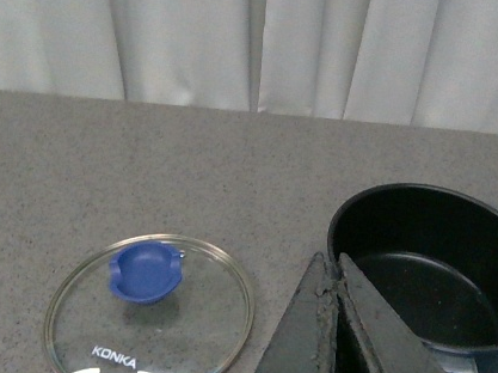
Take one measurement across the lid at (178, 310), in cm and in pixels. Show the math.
True size ≈ 16.5 cm
Opposite edges: (47, 354), (250, 287)
Size in pixels = √((250 − 47)² + (354 − 287)²) = 214 px
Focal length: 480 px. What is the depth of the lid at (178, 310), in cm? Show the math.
Distance = focal length × true size / size in pixels = 480 × 16.5 / 214 = 37.0 cm
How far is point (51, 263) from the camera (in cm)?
43.3
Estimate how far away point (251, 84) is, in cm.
67.3
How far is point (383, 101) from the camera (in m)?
0.669
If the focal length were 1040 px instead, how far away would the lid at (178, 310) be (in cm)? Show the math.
Distance = focal length × true size / size in pixels = 1040 × 16.5 / 214 = 80.2 cm
